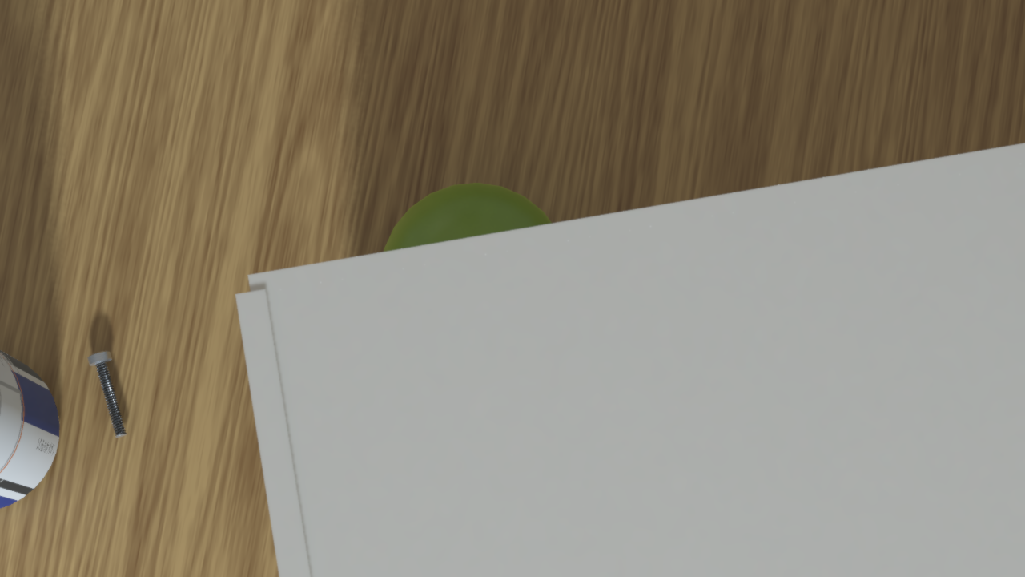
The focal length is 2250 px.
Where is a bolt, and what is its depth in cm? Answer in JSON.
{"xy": [108, 389], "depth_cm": 74.4}
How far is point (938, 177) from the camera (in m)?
0.45
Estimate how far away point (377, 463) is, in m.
0.44
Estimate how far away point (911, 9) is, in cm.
76.9
